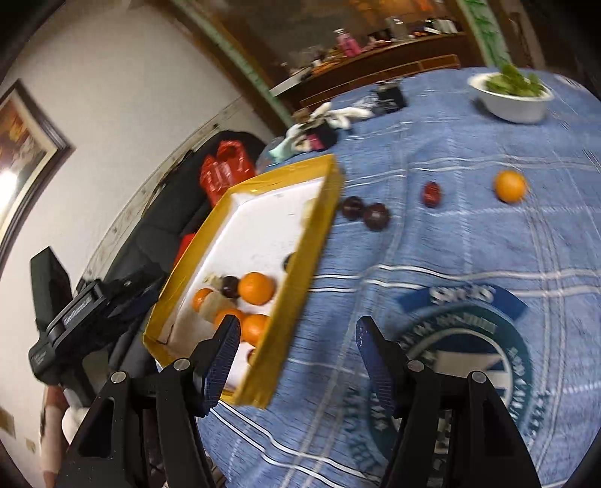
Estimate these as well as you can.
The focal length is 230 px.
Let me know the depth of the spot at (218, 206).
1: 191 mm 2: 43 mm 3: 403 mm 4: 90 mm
3
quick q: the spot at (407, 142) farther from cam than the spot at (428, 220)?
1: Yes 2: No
1
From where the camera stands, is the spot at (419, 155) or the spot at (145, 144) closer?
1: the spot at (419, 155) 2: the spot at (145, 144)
1
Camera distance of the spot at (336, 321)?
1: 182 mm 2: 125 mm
1
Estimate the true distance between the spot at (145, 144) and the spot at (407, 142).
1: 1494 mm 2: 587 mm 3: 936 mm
1
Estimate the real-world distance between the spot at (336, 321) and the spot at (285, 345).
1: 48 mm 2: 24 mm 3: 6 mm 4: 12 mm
1
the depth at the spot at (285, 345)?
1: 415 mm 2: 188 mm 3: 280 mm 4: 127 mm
2
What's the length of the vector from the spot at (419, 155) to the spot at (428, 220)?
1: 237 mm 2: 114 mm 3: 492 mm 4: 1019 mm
2
